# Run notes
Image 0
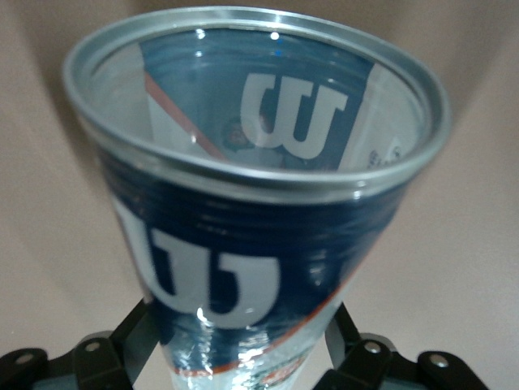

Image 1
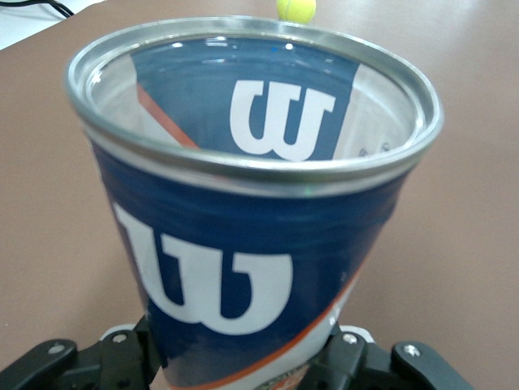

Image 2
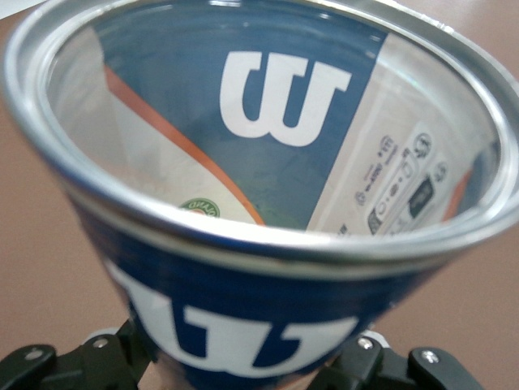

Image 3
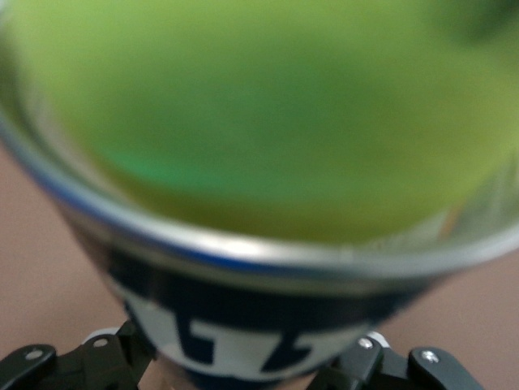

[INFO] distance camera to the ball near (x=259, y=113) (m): 0.185
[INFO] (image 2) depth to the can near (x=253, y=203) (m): 0.194
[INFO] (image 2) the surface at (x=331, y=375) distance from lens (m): 0.086
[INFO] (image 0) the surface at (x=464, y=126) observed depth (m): 0.123
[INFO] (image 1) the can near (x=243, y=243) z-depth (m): 0.087
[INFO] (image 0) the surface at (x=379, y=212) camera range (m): 0.130
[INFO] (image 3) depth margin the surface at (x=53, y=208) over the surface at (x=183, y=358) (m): 0.119
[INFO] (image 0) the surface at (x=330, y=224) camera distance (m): 0.110
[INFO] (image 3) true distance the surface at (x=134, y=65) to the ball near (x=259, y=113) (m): 0.084
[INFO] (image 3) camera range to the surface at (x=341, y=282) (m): 0.205
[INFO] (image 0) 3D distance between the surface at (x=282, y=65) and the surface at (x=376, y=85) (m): 0.033
